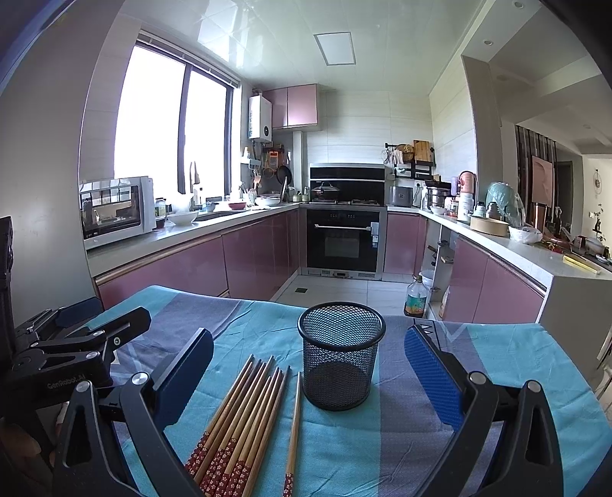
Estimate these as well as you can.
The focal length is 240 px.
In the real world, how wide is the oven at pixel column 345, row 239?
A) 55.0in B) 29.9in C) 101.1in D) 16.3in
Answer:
B) 29.9in
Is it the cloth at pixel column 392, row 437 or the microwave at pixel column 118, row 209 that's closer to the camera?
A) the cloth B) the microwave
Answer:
A) the cloth
